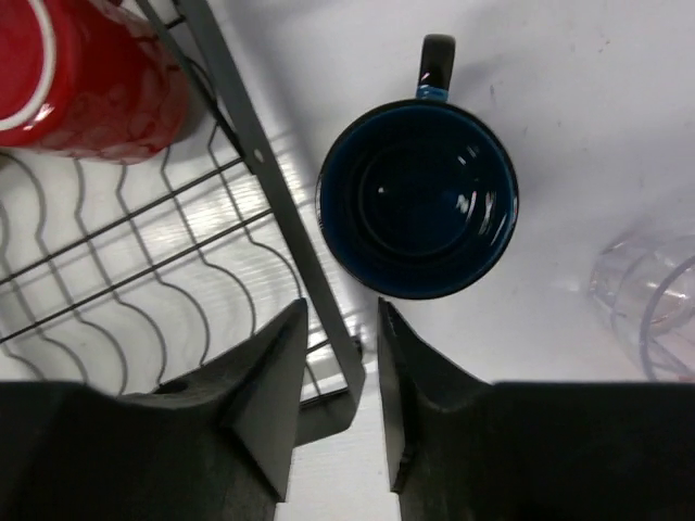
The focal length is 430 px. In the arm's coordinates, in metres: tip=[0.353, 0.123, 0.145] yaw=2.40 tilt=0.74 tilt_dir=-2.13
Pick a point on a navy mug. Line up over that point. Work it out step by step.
Navy mug: at (418, 194)
Going straight down, the gripper lands at: (364, 281)
Error right in the picture ≈ 0.022 m
Error up in the picture ≈ 0.040 m
Picture right, in the arm's axes = (cos(yaw), sin(yaw)) = (cos(2.40), sin(2.40)) = (-0.737, 0.675)
Picture up, in the arm's axes = (-sin(yaw), cos(yaw)) = (-0.675, -0.737)
Move = error right · picture right + error up · picture up = 0.022 · (-0.737, 0.675) + 0.040 · (-0.675, -0.737) = (-0.043, -0.015) m
Target = tip + move = (0.353, 0.123) + (-0.043, -0.015) = (0.310, 0.108) m
Length of the move = √((-0.043)² + (-0.015)²) = 0.046 m
Lined up already (within 0.02 m)? 0.046 ≥ 0.02, so no
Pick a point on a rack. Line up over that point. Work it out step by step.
Rack: at (143, 268)
Going straight down, the gripper lands at: (364, 281)
Error right in the picture ≈ -0.172 m
Error up in the picture ≈ -0.012 m, after correcting for the viewing angle (in raw pixels, the point is above the landing spot)
Picture right, in the arm's axes = (cos(yaw), sin(yaw)) = (cos(2.40), sin(2.40)) = (-0.737, 0.675)
Picture up, in the arm's axes = (-sin(yaw), cos(yaw)) = (-0.675, -0.737)
Move = error right · picture right + error up · picture up = -0.172 · (-0.737, 0.675) + (-0.012) · (-0.675, -0.737) = (0.135, -0.107) m
Target = tip + move = (0.353, 0.123) + (0.135, -0.107) = (0.488, 0.016) m
Length of the move = √(0.135² + (-0.107)²) = 0.172 m
Lined up already (within 0.02 m)? 0.172 ≥ 0.02, so no
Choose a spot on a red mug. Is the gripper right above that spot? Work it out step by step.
Red mug: at (92, 87)
Going straight down, the gripper lands at: (364, 281)
Error right in the picture ≈ -0.121 m
Error up in the picture ≈ 0.089 m
Picture right, in the arm's axes = (cos(yaw), sin(yaw)) = (cos(2.40), sin(2.40)) = (-0.737, 0.675)
Picture up, in the arm's axes = (-sin(yaw), cos(yaw)) = (-0.675, -0.737)
Move = error right · picture right + error up · picture up = -0.121 · (-0.737, 0.675) + 0.089 · (-0.675, -0.737) = (0.029, -0.147) m
Target = tip + move = (0.353, 0.123) + (0.029, -0.147) = (0.382, -0.024) m
Length of the move = √(0.029² + (-0.147)²) = 0.150 m
Lined up (within 0.02 m)? 0.150 ≥ 0.02, so no
